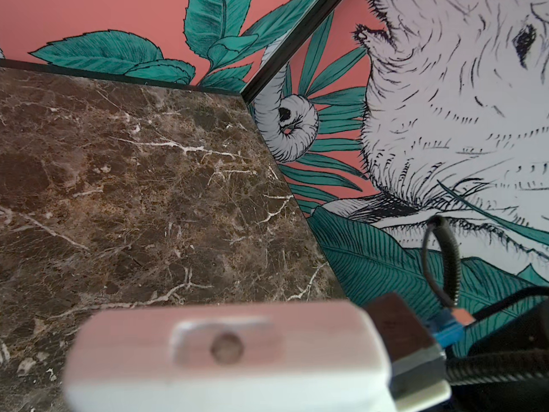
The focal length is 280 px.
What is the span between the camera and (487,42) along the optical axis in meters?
0.59

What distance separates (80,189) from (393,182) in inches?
24.95

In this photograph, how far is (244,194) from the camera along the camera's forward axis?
0.62m

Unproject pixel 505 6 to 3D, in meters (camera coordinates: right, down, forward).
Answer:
(0.383, -0.314, 0.570)

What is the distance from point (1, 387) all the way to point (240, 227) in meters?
0.41

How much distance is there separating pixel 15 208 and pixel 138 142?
219 mm

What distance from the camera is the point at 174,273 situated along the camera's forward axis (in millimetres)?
413

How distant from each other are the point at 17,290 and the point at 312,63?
0.75 m

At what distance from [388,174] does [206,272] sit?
1.547 ft

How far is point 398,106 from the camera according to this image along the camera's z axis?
2.216 feet

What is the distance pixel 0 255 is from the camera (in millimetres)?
265

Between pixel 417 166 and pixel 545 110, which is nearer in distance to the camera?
pixel 545 110

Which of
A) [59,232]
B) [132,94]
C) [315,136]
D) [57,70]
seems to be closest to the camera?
[59,232]

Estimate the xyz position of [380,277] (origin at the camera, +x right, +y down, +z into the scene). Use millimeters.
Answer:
(249, 165, 750)

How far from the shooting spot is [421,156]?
2.189 ft

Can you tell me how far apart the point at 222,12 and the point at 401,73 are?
0.39 metres

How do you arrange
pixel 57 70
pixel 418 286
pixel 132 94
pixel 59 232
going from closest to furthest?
pixel 59 232
pixel 57 70
pixel 132 94
pixel 418 286

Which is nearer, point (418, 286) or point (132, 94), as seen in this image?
point (132, 94)

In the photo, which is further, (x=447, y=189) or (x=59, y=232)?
(x=447, y=189)

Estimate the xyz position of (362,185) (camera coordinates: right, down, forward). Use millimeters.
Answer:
(203, -45, 740)

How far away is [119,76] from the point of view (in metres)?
0.52

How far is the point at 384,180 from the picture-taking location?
0.71 meters

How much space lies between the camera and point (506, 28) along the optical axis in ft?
1.88
